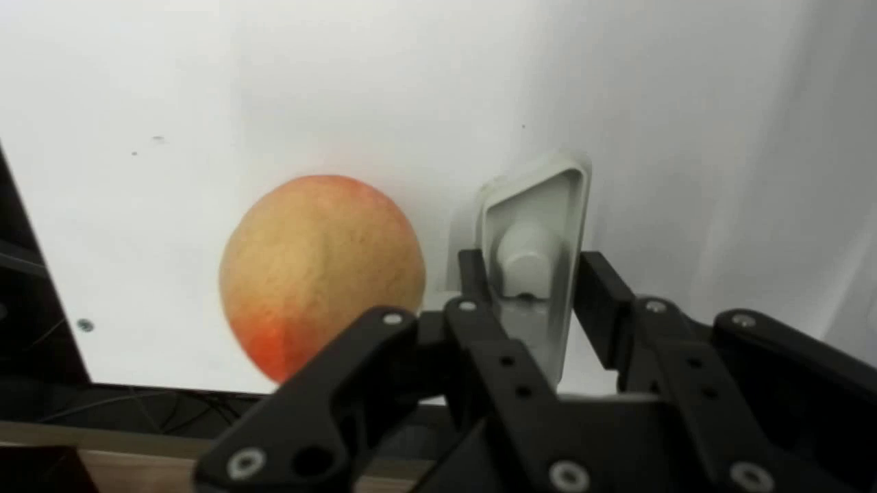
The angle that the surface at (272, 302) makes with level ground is 30°.
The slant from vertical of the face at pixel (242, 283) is 48°.
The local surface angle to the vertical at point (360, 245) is 30°.
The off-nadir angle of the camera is 27°.
